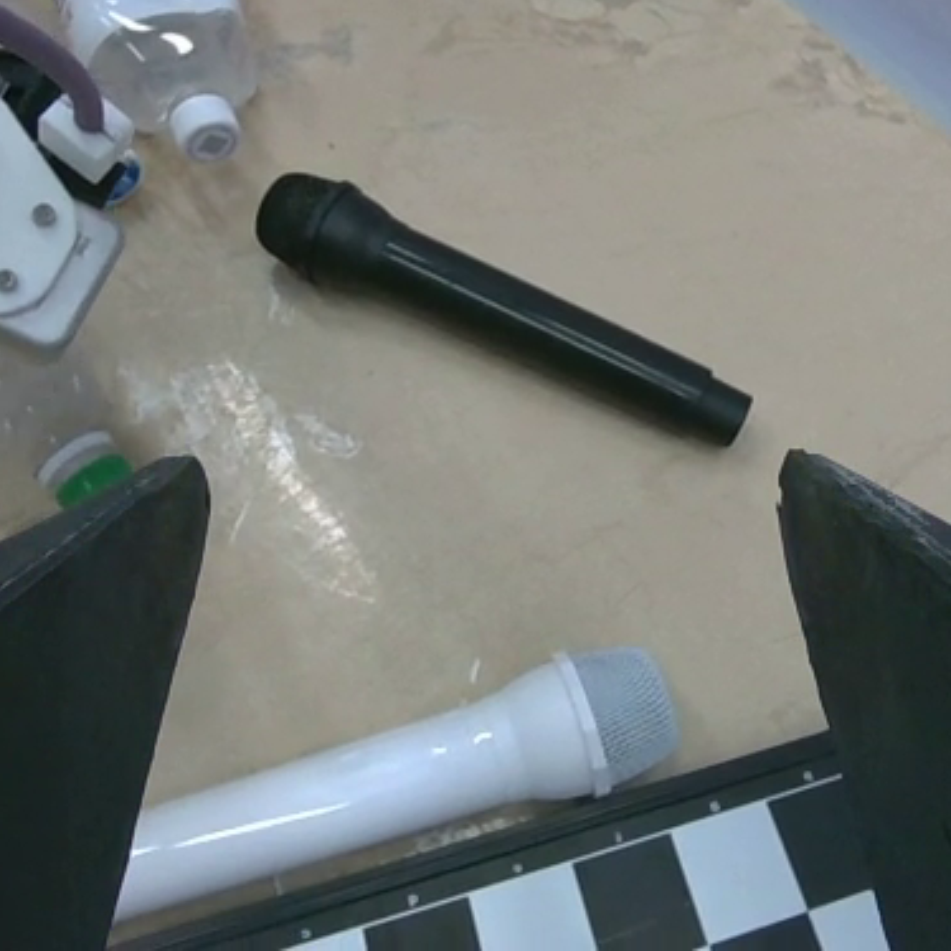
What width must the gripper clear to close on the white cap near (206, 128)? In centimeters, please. approximately 3.0 cm
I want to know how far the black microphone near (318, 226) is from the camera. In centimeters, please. approximately 43.5 cm
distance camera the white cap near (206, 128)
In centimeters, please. approximately 45.6 cm
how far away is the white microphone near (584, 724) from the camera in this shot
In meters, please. approximately 0.330 m
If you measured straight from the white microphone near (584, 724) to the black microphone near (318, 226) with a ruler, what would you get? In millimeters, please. approximately 233 mm
